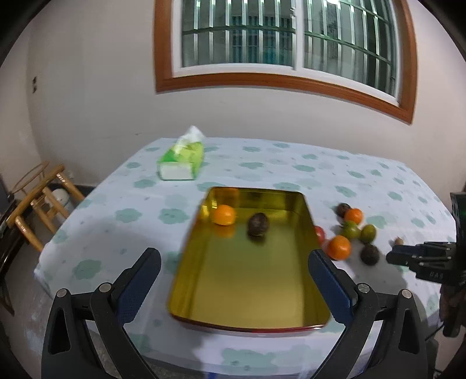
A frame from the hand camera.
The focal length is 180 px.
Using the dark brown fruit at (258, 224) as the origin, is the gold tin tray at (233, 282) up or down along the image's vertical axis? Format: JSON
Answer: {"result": "down"}
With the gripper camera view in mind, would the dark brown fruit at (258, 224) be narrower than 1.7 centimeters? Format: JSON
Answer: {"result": false}
